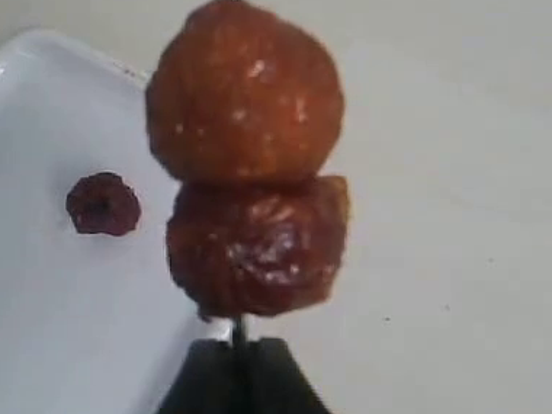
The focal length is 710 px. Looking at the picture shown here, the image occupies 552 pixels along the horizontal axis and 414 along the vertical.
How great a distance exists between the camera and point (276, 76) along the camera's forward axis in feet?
0.328

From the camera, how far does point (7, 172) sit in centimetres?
33.1

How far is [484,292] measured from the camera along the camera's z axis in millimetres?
248

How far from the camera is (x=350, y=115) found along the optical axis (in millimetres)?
287

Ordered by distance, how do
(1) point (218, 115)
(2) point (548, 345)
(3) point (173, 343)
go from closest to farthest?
(1) point (218, 115), (2) point (548, 345), (3) point (173, 343)

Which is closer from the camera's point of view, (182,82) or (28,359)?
(182,82)

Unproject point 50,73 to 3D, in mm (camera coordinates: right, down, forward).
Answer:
(-111, -66, 345)

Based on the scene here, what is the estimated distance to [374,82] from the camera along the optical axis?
28.9 centimetres

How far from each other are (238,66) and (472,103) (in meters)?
0.191

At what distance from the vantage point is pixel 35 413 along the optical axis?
283 mm

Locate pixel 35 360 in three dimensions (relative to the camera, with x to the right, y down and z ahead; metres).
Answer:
(-0.099, 0.064, 0.291)

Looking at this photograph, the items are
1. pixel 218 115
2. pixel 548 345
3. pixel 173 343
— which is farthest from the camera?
pixel 173 343

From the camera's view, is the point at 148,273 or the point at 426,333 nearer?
the point at 426,333

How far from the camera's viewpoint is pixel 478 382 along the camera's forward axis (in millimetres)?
239

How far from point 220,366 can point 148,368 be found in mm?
179

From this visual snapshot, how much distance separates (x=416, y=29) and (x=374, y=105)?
0.036 m

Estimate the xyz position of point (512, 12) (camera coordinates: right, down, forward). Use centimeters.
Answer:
(9.0, -7.4, 28.1)

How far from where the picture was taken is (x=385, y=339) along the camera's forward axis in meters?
0.252

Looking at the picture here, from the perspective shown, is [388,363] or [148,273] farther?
[148,273]

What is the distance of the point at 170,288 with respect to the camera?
11.15 inches

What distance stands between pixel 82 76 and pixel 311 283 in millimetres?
264

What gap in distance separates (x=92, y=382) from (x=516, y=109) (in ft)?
0.627

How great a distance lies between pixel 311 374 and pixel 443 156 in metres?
0.093
